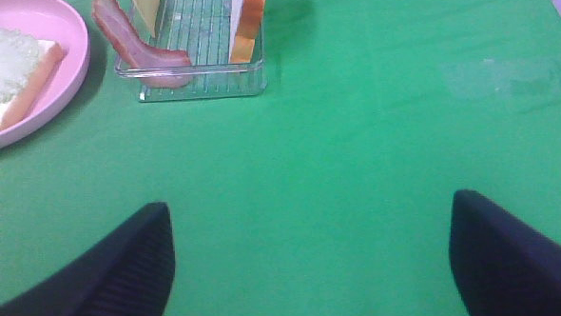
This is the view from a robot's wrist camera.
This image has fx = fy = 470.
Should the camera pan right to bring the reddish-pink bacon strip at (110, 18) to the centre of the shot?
no

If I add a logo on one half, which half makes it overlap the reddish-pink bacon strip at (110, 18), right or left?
left

